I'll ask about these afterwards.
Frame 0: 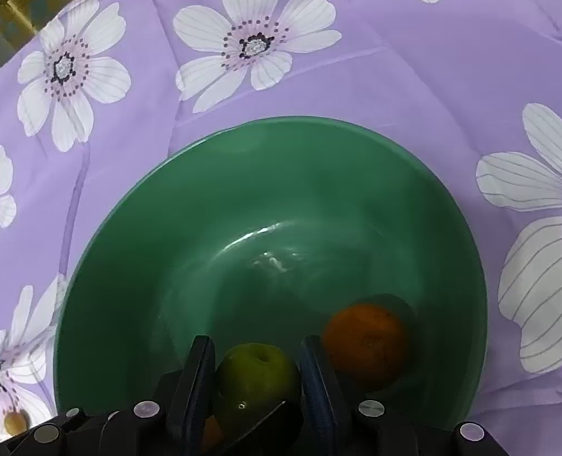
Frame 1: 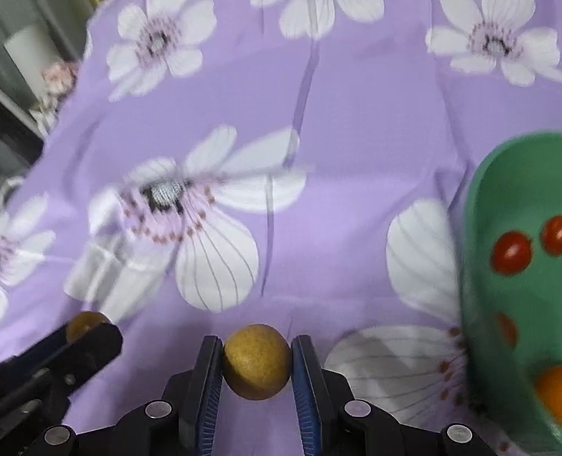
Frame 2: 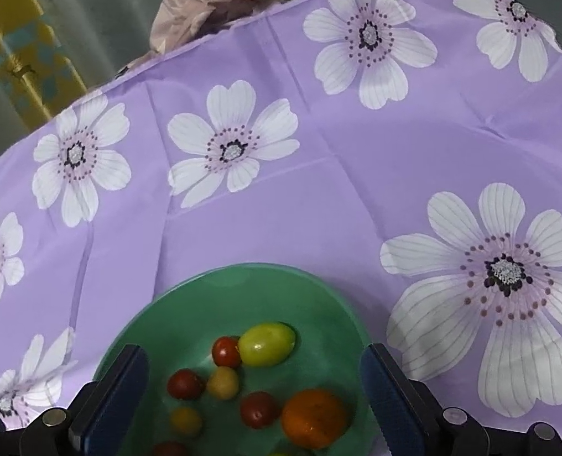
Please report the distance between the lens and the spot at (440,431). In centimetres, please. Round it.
7 cm
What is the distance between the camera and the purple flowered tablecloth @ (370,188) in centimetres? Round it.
39 cm
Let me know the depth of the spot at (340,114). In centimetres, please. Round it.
55 cm
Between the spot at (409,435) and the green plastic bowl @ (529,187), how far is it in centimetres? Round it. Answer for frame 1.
19 cm
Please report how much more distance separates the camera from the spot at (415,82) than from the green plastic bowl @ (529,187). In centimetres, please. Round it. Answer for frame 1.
17 cm
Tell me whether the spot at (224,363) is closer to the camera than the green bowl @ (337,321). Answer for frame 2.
no
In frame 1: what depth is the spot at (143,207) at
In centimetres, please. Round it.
28 cm
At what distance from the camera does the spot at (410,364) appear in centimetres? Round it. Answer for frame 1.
16 cm
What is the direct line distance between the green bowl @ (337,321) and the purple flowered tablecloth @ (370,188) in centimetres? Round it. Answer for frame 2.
22 cm
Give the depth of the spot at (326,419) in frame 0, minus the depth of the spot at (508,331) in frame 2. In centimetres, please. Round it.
-14 cm
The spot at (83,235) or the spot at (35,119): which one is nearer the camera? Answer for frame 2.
the spot at (83,235)
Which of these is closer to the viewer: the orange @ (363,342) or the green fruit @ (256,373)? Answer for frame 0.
the green fruit
